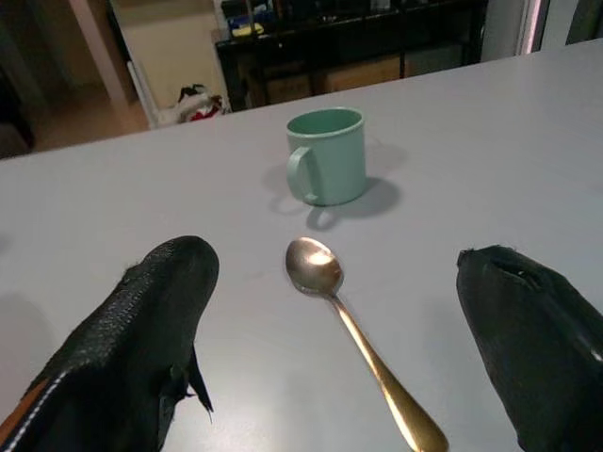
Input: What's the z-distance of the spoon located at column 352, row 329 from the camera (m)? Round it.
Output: 0.25 m
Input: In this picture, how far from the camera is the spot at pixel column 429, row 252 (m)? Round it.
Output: 0.31 m
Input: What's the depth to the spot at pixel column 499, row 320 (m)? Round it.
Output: 0.08 m
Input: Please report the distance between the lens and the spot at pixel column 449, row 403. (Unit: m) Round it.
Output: 0.20 m
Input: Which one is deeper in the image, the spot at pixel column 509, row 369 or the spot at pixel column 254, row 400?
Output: The spot at pixel column 254, row 400
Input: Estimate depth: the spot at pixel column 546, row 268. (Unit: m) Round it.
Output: 0.08 m
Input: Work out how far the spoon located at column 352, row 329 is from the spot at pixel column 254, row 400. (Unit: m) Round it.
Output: 0.08 m
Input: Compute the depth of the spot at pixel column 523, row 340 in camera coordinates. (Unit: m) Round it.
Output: 0.07 m
